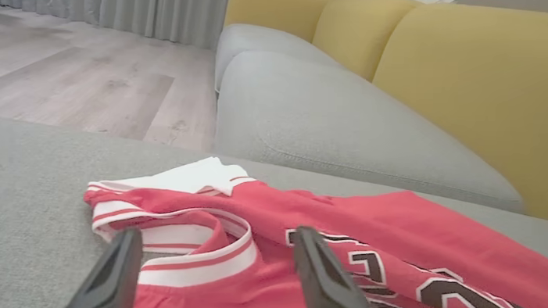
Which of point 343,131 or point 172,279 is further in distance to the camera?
point 343,131

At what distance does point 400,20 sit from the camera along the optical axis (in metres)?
1.72

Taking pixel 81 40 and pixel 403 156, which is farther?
pixel 81 40

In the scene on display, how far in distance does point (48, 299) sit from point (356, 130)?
0.67 m

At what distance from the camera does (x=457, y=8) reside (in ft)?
4.52

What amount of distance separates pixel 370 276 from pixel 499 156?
2.689 feet

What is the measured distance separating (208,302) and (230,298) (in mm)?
14

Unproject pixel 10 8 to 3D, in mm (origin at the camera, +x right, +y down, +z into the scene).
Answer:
(-2376, -1344, 3314)

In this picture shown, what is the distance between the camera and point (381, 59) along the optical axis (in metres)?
1.72

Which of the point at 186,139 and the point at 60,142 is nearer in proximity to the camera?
the point at 60,142

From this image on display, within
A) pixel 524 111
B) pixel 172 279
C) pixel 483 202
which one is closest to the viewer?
pixel 172 279

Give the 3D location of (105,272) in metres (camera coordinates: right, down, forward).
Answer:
(-0.038, 0.027, 0.080)

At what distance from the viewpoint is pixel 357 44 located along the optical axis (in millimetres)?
1970

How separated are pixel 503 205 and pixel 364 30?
1.37 metres

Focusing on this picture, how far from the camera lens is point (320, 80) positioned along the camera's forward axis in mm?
1195

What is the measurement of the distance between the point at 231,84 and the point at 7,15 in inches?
108.98

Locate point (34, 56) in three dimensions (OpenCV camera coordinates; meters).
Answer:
(-1.323, -0.551, 2.023)

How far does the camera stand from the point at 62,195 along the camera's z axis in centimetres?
29.2

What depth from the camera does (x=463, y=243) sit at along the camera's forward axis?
13.04 inches

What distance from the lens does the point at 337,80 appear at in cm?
127.6

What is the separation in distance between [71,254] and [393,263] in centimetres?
21.5

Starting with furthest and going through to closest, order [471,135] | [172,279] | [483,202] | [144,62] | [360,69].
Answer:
[144,62] → [360,69] → [471,135] → [483,202] → [172,279]

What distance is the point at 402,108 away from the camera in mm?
1168
